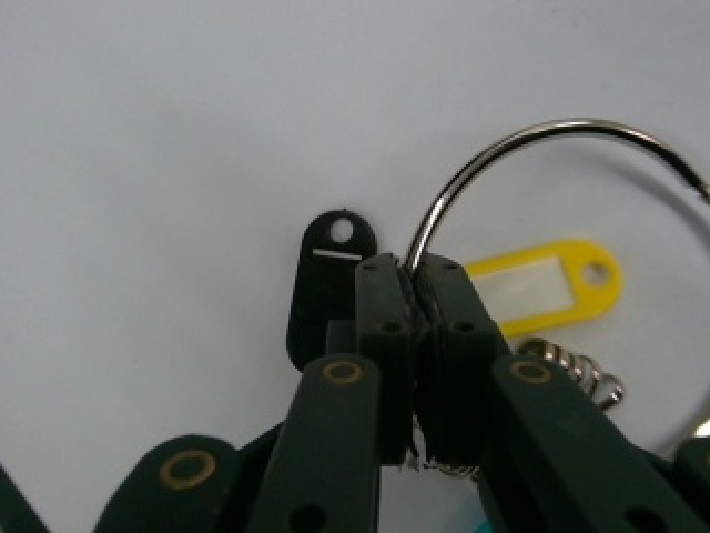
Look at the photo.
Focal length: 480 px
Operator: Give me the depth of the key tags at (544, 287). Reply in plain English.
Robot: That's 0.127 m.
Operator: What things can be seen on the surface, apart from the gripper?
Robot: Two plastic tags, a big metal ring, some small coiled metal pieces
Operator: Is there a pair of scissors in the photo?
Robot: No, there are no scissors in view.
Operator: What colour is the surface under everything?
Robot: Pale grey or white
